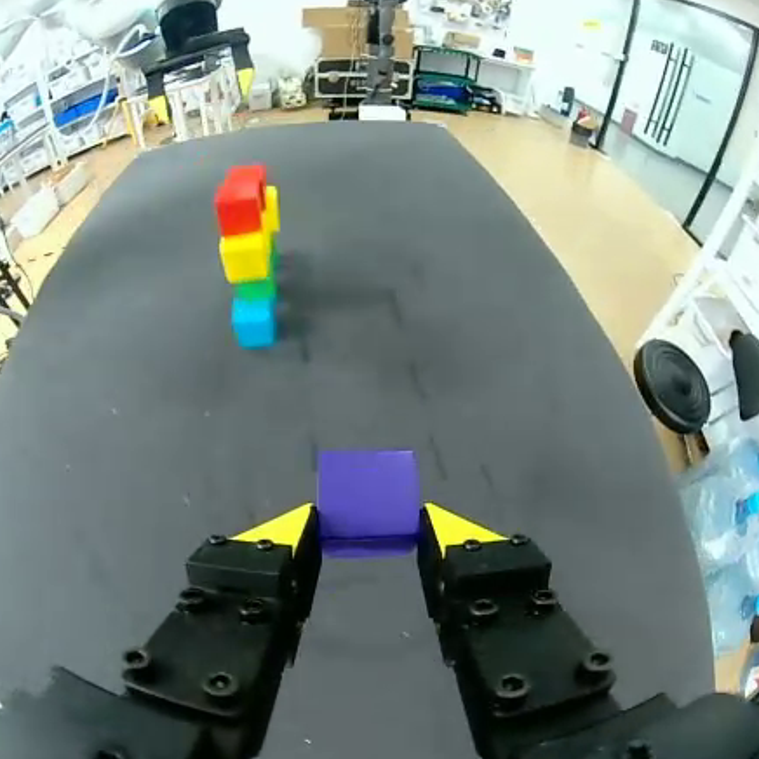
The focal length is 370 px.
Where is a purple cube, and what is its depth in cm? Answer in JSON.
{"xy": [368, 491], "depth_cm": 10.0}
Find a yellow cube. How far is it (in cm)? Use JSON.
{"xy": [244, 253], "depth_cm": 23.3}
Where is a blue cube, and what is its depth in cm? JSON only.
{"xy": [253, 317], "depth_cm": 27.1}
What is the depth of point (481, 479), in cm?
24.1
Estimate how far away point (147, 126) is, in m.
2.605
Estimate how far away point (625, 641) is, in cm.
16.9
